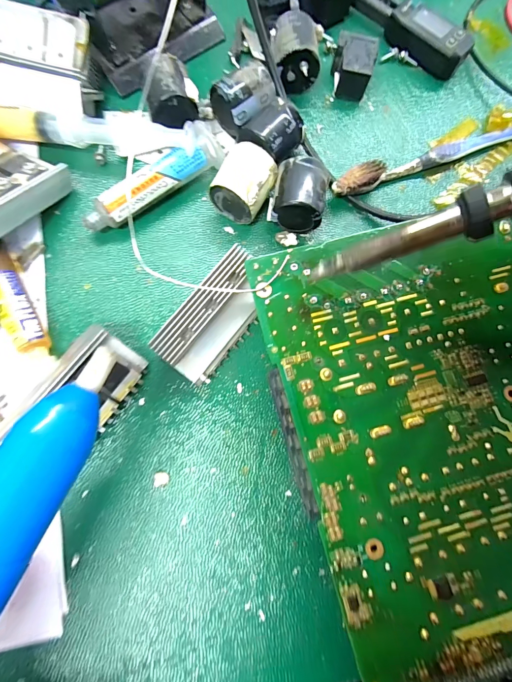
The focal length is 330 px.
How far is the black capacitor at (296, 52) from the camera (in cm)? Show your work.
Endpoints: (291, 9), (300, 93)
Real size ≈ 5.6 cm
Apparent size = √((300 − 291)² + (93 − 9)²) = 84 px
Distance from the camera = focal length × real size / apparent size = 330 × 5.6 / 84 = 22.0 cm
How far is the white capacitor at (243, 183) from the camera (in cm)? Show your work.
Endpoints: (263, 148), (225, 217)
Real size ≈ 4.6 cm
Apparent size = √((263 − 225)² + (217 − 148)²) = 79 px
Distance from the camera = focal length × real size / apparent size = 330 × 4.6 / 79 = 19.2 cm
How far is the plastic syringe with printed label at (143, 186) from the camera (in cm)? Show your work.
Endpoints: (86, 226), (203, 150)
Real size ≈ 8.2 cm
Apparent size = √((203 − 86)² + (226 − 150)²) = 140 px
Distance from the camera = focal length × real size / apparent size = 330 × 8.2 / 140 = 19.3 cm
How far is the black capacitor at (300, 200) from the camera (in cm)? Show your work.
Endpoints: (307, 155), (294, 233)
Real size ≈ 4.7 cm
Apparent size = √((307 − 294)² + (233 − 155)²) = 79 px
Distance from the camera = focal length × real size / apparent size = 330 × 4.7 / 79 = 19.6 cm
